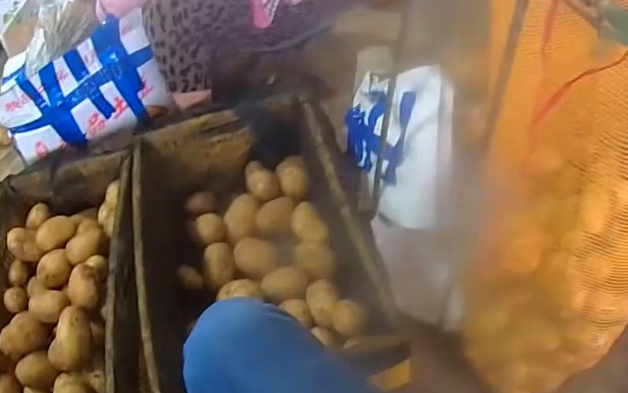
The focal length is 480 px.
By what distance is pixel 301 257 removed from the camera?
97.6cm

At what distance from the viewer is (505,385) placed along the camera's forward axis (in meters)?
0.72

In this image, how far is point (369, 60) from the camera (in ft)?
4.88

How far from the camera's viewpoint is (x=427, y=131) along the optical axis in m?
0.76

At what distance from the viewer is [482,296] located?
66.5cm

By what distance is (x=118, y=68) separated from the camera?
3.515 feet

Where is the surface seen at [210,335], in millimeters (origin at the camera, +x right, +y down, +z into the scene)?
(-98, 119, 407)

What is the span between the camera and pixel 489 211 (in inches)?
23.79

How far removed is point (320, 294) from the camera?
90.7 centimetres

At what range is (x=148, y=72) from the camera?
3.819 feet

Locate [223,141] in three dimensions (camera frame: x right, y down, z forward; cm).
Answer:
(-21.1, -11.7, 107.5)

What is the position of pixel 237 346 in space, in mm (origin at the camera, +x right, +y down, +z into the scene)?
(-72, 124, 394)
